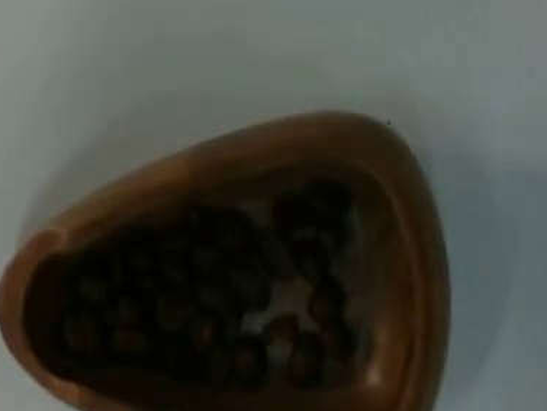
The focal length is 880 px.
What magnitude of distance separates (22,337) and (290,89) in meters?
0.079

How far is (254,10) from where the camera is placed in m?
0.195

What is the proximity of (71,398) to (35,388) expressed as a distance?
23mm

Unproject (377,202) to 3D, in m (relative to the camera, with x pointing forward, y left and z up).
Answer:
(0.178, -0.021, 0.001)

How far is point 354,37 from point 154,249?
0.064m

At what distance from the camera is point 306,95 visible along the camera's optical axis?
0.197m

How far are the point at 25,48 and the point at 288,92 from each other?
0.059 m

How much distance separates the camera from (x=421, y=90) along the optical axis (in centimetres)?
19.7

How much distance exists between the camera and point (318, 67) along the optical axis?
19.6cm

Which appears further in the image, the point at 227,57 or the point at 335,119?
the point at 227,57

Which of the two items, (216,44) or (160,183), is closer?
(160,183)

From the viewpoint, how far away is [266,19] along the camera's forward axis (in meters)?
0.196

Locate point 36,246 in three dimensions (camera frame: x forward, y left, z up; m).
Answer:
(0.177, 0.048, -0.008)

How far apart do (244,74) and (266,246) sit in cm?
3.8

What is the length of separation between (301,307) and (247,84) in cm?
5.1

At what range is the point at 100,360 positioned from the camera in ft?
0.607

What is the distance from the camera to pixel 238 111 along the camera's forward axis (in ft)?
0.645

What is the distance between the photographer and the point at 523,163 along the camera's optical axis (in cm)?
19.8

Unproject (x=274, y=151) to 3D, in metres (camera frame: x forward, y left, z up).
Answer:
(0.173, 0.000, 0.010)

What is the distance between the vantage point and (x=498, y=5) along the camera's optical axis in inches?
7.74
